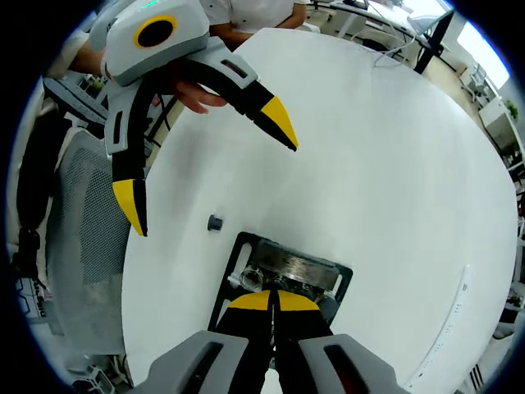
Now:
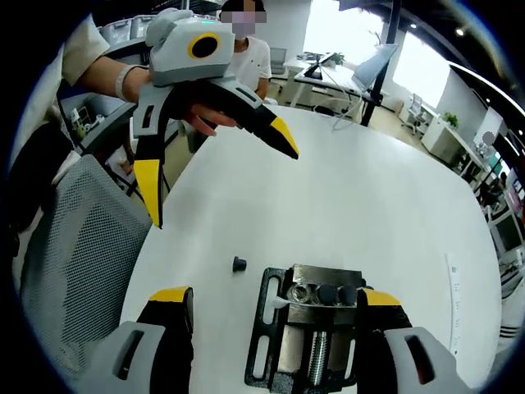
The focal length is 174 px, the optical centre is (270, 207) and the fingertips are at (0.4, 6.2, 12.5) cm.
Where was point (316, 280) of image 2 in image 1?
[278, 268]
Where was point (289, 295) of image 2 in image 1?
[241, 278]
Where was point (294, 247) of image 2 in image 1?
[288, 218]
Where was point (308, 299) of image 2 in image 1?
[261, 287]
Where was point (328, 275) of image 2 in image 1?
[296, 265]
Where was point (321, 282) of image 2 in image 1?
[283, 272]
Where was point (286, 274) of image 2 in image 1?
[257, 246]
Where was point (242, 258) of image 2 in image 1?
[219, 218]
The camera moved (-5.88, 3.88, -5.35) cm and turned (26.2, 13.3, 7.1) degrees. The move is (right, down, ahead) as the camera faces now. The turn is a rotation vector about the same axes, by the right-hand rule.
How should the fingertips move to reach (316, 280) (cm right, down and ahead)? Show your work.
Match in image 1: (278, 268)
Lens distortion: small
With the camera's turn undone = (278, 268) rotated by (-26.2, -13.3, -7.1) degrees = (249, 387)
Disparity in y = 387 - 280 = 107 px
Pixels from centre = 387 - 207 = 180 px
Depth = (focal length * move down - pixels from centre * move ahead) / disparity = (174 * 3.88 - 180 * (-5.35)) / 107 = (675.12 - (-963)) / 107 = 1638.12 / 107 = 15.3 cm
Right of the camera: about 4.4 cm
Down from the camera: about 7.0 cm
From the fingertips = (right, down, depth) - fingertips = (4.4, 7.0, 15.3) - (0.4, 6.2, 12.5) = (4.0, 0.8, 2.8) cm
Between the fingers? no
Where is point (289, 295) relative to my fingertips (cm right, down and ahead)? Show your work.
Match in image 1: (241, 278)
Lens distortion: small
With the camera's turn undone = (241, 278) rotated by (-26.2, -13.3, -7.1) degrees = (194, 425)
Disparity in y = 425 - 295 = 130 px
Pixels from centre = 425 - 207 = 218 px
Depth = (focal length * move down - pixels from centre * move ahead) / disparity = (174 * 3.88 - 218 * (-5.35)) / 130 = (675.12 - (-1166.3)) / 130 = 1841.42 / 130 = 14.2 cm
Right of the camera: about 1.8 cm
Down from the camera: about 7.9 cm
From the fingertips = (right, down, depth) - fingertips = (1.8, 7.9, 14.2) - (0.4, 6.2, 12.5) = (1.4, 1.7, 1.7) cm
Between the fingers? no
